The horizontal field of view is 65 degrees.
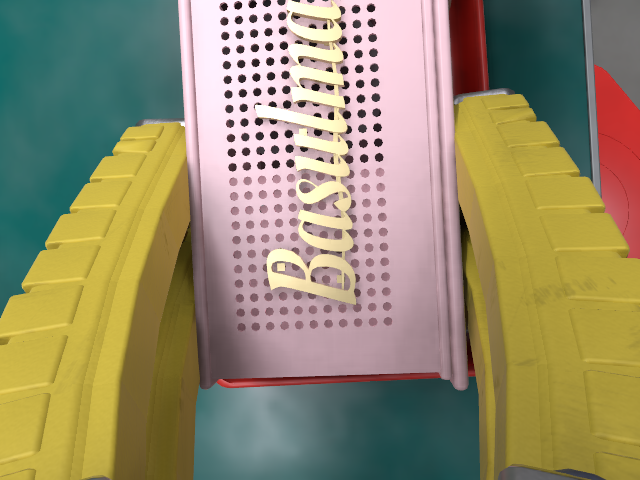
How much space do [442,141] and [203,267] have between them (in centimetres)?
6.5

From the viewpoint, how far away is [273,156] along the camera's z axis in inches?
4.82

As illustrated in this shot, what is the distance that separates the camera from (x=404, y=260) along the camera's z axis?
0.394 feet

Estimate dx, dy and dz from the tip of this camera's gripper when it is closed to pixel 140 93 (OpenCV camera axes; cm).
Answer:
(-9.1, -5.6, 10.2)

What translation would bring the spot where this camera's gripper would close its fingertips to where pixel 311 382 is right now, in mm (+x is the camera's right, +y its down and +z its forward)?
(-5, 75, 57)

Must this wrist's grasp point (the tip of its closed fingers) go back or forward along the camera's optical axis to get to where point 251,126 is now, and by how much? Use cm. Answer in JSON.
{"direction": "back", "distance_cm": 2.3}

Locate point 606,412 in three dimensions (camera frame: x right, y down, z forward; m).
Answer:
(0.035, 0.021, 0.061)

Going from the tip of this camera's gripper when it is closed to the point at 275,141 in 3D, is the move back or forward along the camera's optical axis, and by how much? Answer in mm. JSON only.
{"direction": "back", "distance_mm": 23}

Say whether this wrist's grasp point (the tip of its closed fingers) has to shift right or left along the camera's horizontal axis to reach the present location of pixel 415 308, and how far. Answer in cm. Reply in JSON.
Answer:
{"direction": "right", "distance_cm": 2.1}

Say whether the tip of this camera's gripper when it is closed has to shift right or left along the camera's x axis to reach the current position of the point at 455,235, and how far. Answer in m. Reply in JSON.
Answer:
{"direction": "right", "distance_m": 0.030}

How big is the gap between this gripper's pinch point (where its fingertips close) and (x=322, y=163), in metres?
0.026

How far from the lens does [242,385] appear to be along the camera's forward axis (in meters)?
0.205

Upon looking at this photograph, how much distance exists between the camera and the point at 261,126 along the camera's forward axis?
4.83 inches

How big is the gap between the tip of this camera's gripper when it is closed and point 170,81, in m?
0.140

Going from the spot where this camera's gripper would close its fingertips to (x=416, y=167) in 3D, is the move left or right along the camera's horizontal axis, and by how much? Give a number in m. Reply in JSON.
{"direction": "right", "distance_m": 0.021}

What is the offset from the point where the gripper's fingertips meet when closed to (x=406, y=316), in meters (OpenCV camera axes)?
(0.019, 0.035, -0.026)

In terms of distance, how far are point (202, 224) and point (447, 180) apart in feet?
0.198

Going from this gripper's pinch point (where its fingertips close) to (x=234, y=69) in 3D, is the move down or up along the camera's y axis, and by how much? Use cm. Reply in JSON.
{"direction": "up", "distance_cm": 2.5}

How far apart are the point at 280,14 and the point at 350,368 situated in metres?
0.089

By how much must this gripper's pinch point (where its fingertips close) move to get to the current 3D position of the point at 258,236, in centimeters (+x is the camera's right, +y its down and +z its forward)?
(-1.7, 1.6, -2.3)
